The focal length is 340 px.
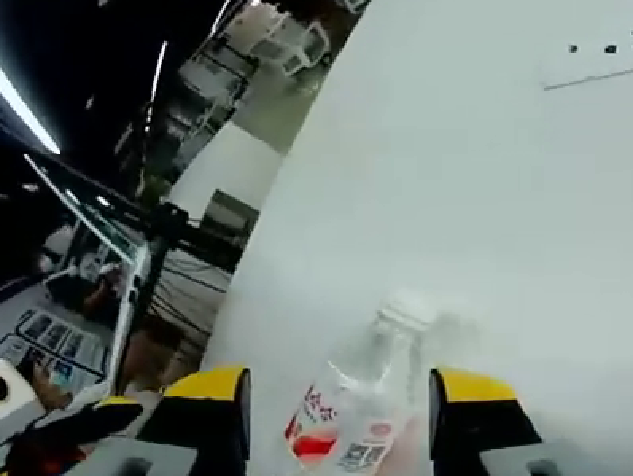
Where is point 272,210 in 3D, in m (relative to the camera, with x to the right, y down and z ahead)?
(-0.067, -0.041, 0.514)

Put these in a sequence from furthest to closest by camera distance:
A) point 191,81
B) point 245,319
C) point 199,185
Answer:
point 191,81 → point 199,185 → point 245,319

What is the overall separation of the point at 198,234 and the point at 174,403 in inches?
23.02

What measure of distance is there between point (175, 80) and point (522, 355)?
5637 mm

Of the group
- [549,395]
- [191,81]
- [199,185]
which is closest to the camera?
[549,395]

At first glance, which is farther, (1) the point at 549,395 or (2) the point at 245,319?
(2) the point at 245,319

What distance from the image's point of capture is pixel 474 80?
9.95 inches

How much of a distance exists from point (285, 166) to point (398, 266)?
0.37 meters

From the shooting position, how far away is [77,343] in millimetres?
3002

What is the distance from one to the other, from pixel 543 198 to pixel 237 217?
1.82 metres

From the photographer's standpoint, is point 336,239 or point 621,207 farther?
point 336,239

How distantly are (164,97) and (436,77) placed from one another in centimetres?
542.9

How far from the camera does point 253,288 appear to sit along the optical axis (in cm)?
44.6

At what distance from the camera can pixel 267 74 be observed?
179.01 inches

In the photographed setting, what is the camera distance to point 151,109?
460.7 cm

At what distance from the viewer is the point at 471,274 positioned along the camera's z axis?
0.19m

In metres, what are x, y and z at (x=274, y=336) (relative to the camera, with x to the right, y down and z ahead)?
(-0.045, 0.106, 0.348)

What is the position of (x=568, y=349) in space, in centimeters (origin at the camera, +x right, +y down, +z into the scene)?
(11.6, 5.4, 11.8)

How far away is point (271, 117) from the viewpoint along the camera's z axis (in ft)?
13.44

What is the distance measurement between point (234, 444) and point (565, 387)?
0.14m

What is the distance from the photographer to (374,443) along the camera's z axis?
0.492 feet

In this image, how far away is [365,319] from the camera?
0.25m

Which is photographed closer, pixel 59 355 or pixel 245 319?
pixel 245 319
